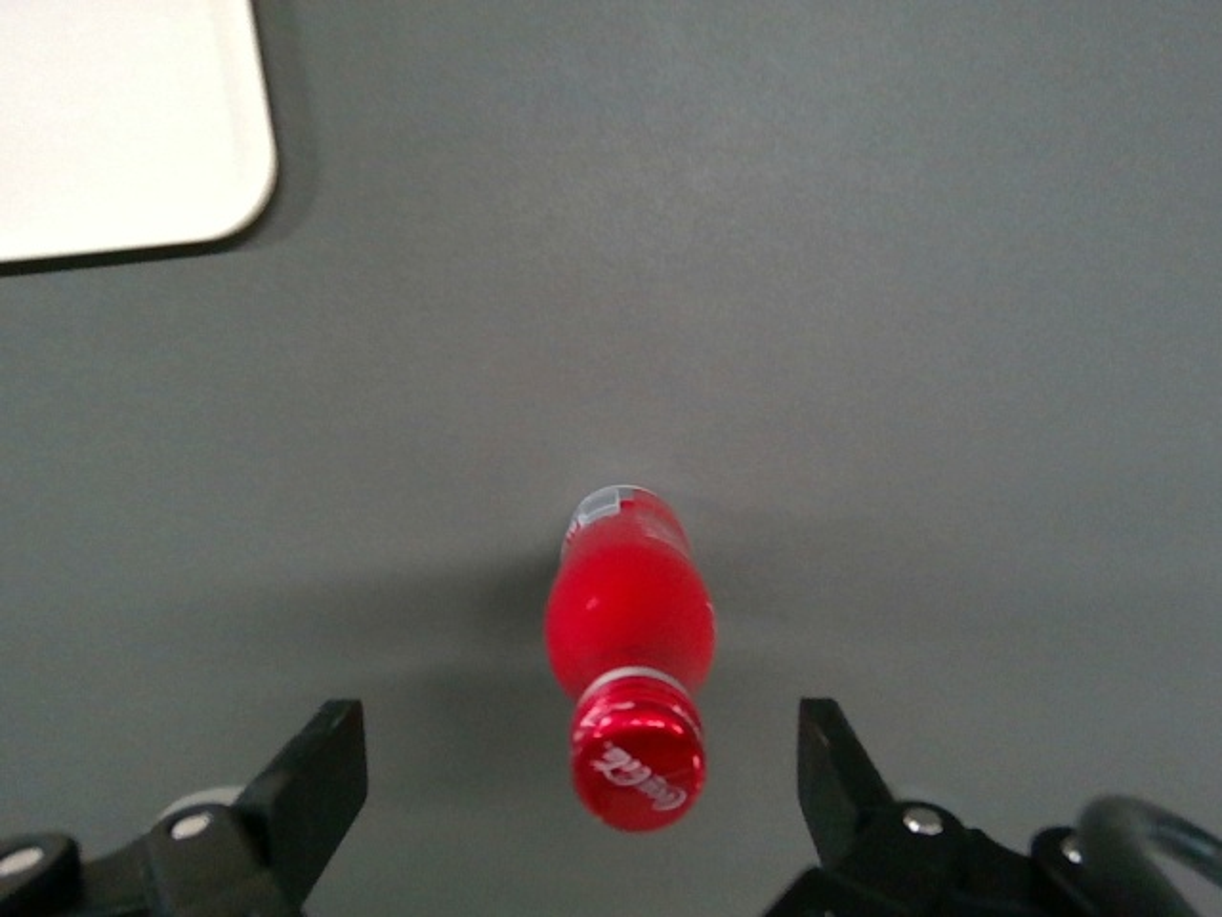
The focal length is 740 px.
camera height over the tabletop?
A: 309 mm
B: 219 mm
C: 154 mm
A: 309 mm
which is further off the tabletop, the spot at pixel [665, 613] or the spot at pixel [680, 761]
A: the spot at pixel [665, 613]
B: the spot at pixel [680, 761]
B: the spot at pixel [680, 761]
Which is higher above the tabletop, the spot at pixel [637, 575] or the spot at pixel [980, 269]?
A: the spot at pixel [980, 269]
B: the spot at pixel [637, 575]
B: the spot at pixel [637, 575]
